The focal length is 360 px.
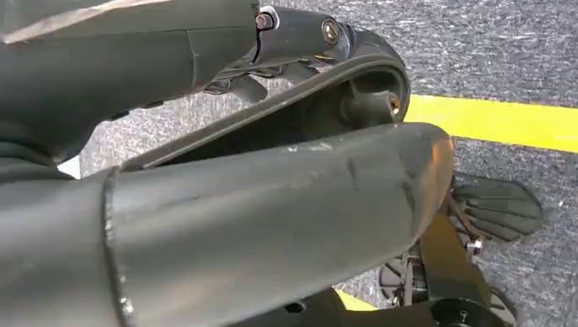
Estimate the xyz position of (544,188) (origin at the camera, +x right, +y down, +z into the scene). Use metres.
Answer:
(0.372, 0.036, 0.502)

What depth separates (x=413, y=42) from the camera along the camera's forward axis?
0.582 metres

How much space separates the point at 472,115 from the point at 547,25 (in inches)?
5.99

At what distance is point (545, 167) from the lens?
0.496 meters

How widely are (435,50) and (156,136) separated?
81.4cm

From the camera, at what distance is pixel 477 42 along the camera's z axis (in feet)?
1.709

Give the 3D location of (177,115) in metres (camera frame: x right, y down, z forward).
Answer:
(-0.302, -0.131, 1.004)

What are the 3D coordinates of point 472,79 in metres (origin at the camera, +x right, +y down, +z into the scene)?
(0.281, -0.128, 0.536)

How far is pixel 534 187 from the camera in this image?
0.510 meters

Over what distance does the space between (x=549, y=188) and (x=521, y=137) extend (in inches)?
3.26

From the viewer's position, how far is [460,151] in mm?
568

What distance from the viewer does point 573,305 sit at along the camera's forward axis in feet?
1.682

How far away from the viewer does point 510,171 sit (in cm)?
52.5

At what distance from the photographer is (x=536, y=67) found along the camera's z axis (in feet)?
1.578

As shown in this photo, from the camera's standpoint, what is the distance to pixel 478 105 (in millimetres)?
537

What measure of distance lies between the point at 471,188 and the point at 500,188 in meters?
0.041

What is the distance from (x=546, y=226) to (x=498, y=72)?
0.239m
